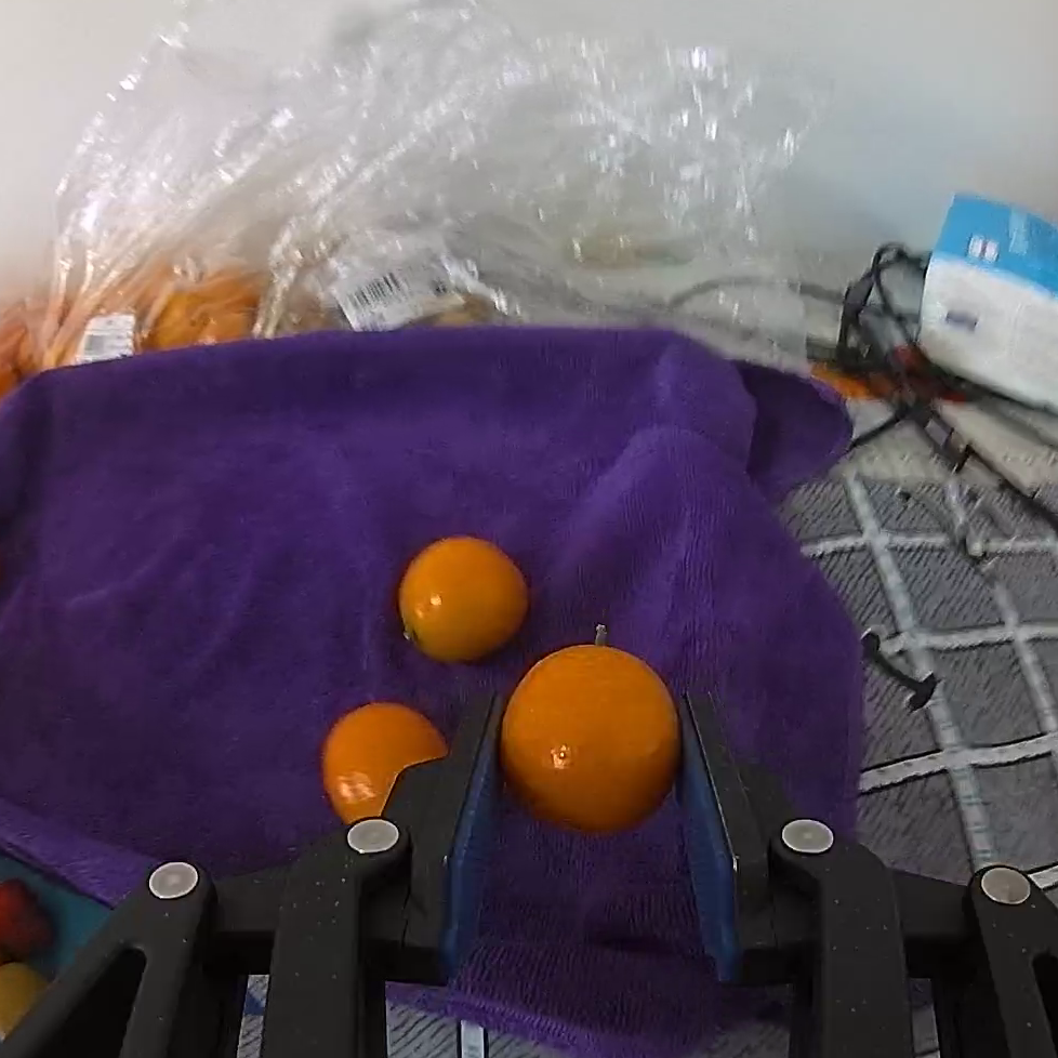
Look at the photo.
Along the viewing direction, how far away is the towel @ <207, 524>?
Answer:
21.8 cm
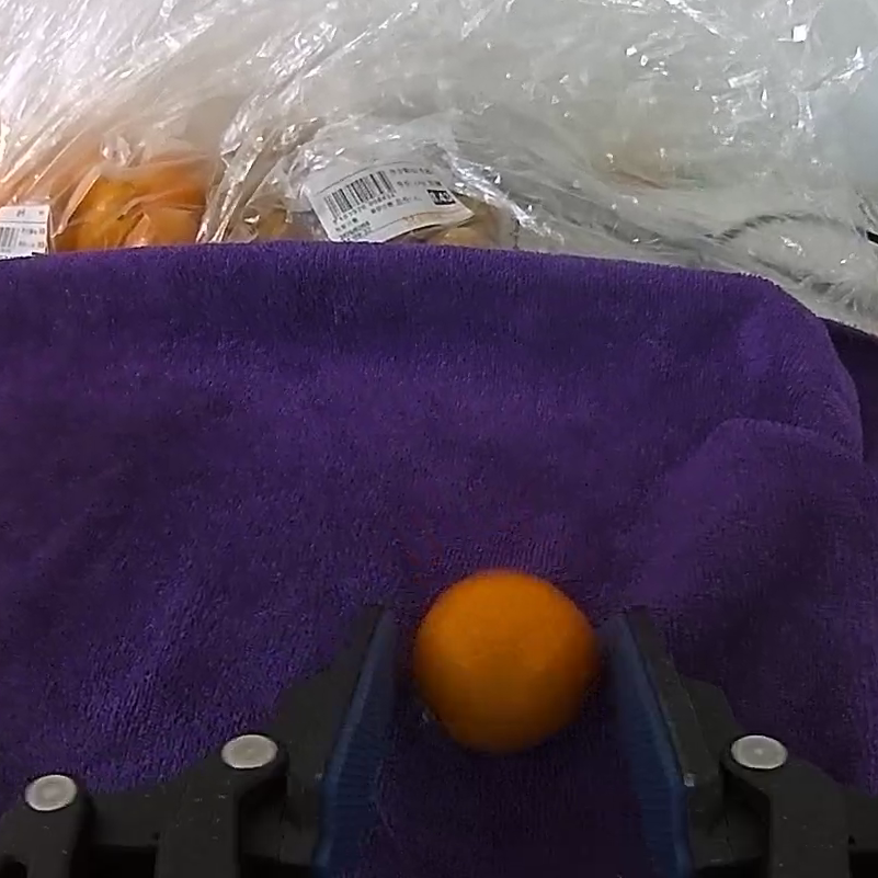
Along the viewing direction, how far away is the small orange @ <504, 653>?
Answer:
11.0 cm
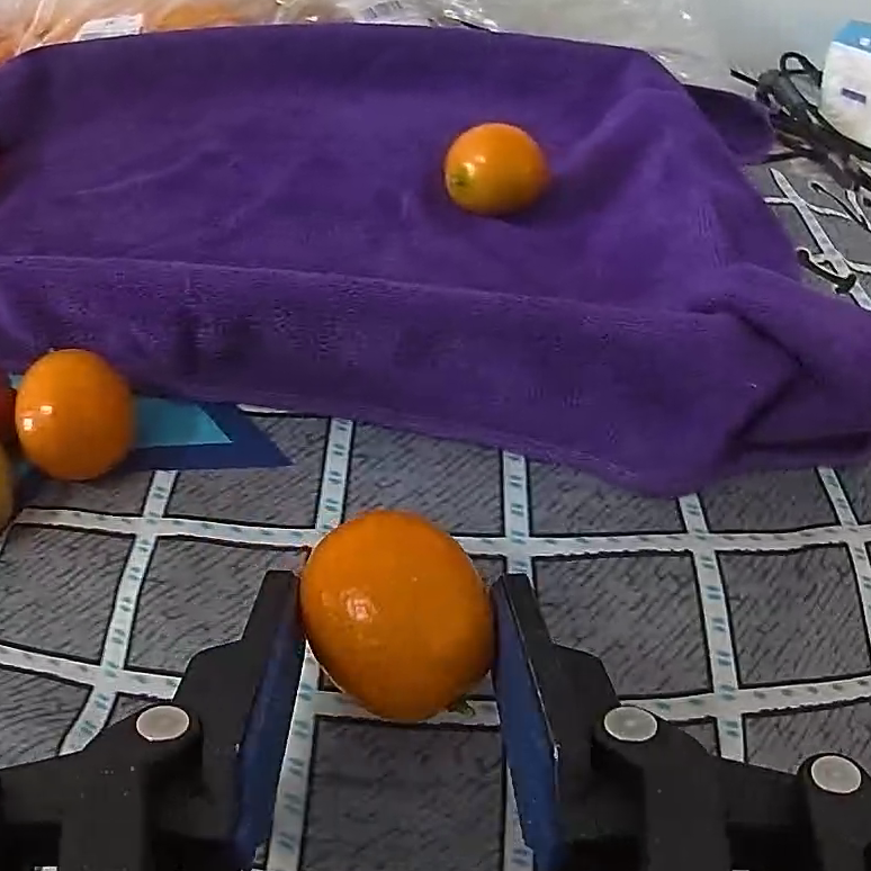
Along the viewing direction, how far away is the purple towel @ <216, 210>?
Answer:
23.4 cm
